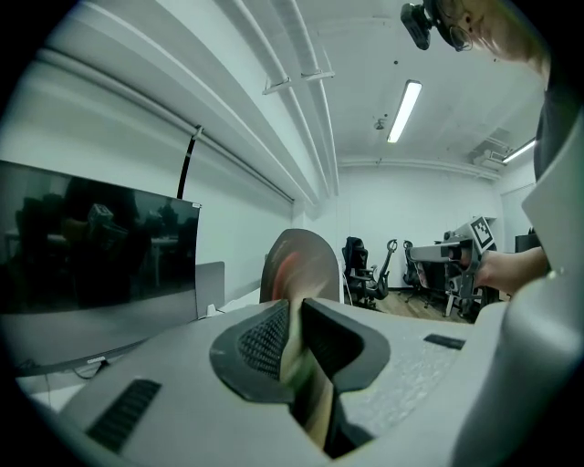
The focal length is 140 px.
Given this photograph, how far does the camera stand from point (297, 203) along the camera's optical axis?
231.6 centimetres

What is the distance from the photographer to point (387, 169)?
2.622 meters

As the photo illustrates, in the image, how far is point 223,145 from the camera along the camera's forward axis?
34.46 inches

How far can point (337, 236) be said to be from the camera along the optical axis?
288.4 centimetres

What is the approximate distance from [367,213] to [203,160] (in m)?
2.935

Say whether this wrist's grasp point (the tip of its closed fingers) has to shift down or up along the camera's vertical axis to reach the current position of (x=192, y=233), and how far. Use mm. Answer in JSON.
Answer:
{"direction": "up", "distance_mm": 50}

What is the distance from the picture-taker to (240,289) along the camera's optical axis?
1.152 metres

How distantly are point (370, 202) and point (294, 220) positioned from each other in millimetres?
1762

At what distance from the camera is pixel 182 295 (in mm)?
298

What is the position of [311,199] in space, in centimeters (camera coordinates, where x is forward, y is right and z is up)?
(277.3, 38.6, 67.4)

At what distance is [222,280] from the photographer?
2.022ft

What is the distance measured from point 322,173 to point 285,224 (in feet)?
3.023

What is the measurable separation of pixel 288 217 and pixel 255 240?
96.5 cm

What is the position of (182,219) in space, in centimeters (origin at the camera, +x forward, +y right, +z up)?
(30.2, -28.5, 3.3)

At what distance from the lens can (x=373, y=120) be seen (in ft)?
6.268

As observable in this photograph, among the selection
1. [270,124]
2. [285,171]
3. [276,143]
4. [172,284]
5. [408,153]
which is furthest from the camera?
[408,153]

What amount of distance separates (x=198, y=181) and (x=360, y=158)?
3.013m

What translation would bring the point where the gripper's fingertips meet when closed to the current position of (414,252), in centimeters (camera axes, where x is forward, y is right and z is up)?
(10.2, 22.6, 1.4)

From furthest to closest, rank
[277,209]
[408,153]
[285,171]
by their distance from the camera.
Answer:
1. [408,153]
2. [277,209]
3. [285,171]

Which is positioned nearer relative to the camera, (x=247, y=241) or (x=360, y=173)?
(x=247, y=241)

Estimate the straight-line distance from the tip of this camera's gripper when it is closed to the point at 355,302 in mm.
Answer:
2498

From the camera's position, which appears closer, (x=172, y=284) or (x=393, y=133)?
(x=172, y=284)

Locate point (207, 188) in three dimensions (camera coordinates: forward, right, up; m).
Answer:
(0.822, -0.576, 0.295)

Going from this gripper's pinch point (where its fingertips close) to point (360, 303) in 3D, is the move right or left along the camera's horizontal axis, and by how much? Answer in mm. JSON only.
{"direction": "right", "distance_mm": 1091}

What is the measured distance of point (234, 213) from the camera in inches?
42.51

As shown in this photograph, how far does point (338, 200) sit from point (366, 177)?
834 millimetres

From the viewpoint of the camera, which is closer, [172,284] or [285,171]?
[172,284]
